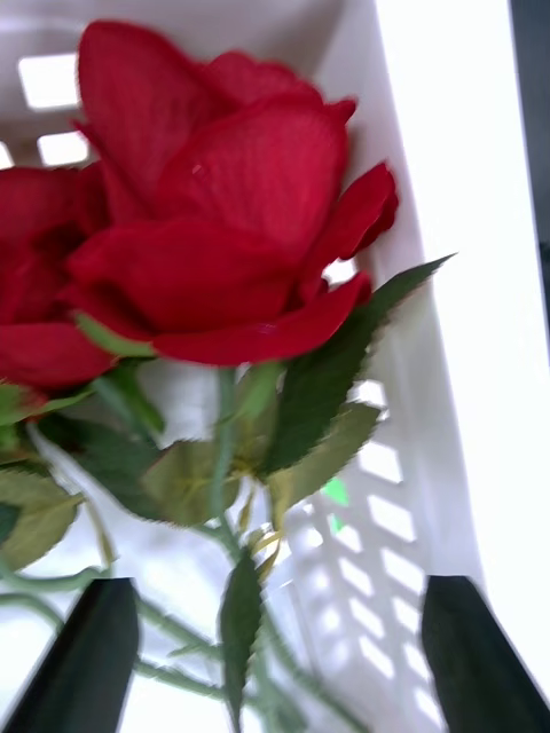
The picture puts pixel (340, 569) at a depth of nine inches.
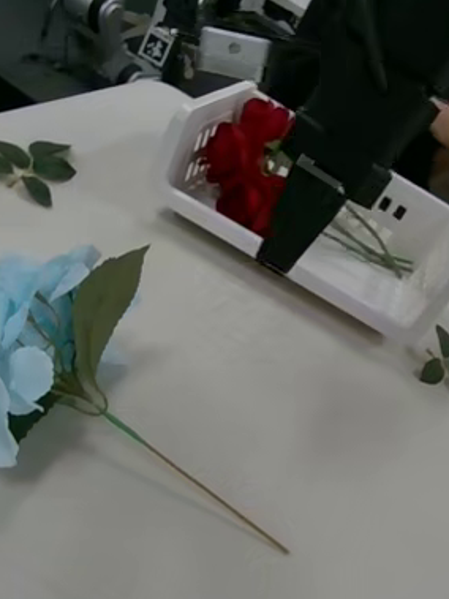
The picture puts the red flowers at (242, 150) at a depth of thirty inches.
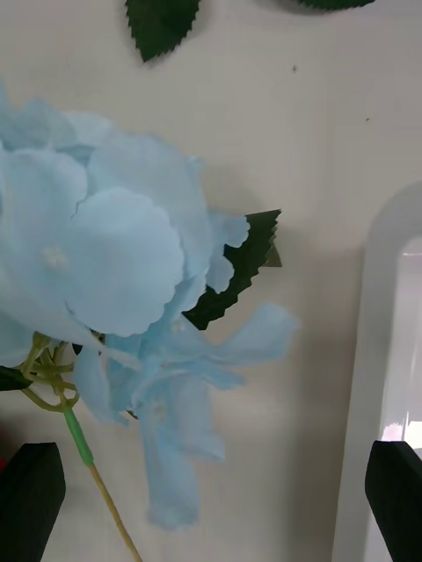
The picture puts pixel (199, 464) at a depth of seven inches.
